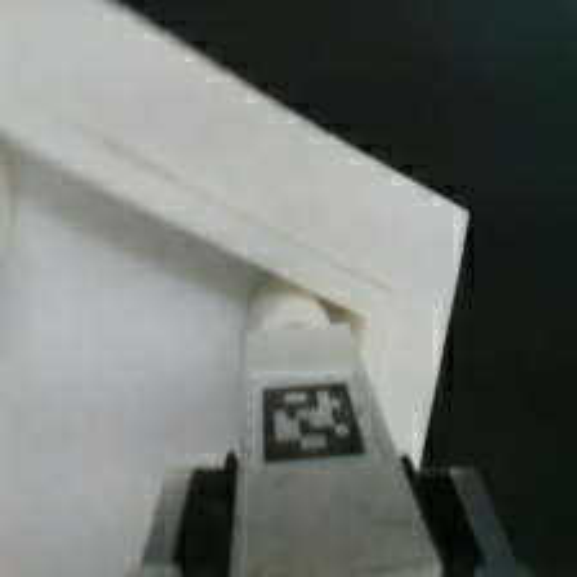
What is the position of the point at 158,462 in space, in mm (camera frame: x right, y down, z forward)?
(-52, 39, 158)

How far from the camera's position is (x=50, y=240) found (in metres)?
0.144

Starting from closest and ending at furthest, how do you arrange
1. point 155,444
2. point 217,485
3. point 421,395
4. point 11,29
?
point 217,485 → point 11,29 → point 421,395 → point 155,444

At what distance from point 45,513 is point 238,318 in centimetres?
8.5

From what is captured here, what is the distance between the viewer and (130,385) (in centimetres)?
15.4

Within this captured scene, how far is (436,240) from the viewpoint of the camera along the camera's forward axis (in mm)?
132

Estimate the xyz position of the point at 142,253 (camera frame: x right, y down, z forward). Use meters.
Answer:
(-0.054, -0.006, 0.148)

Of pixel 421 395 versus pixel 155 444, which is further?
pixel 155 444

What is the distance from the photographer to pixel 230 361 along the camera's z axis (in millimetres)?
157

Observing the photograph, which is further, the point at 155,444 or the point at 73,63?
the point at 155,444

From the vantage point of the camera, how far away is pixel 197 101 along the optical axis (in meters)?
0.119

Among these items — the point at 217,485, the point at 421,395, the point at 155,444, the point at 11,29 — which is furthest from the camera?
the point at 155,444

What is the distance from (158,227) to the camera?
0.147 m

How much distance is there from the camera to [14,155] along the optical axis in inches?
5.47

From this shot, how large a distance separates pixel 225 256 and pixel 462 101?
9.6 cm

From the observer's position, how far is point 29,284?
0.145 meters

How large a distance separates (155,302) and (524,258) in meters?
0.146

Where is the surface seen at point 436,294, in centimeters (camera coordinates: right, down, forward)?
(4.7, 0.2, 13.3)

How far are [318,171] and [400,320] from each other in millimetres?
39

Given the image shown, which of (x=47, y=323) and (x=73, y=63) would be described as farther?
(x=47, y=323)

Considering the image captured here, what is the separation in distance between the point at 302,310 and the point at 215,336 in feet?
0.133

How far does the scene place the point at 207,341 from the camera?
15.5 centimetres
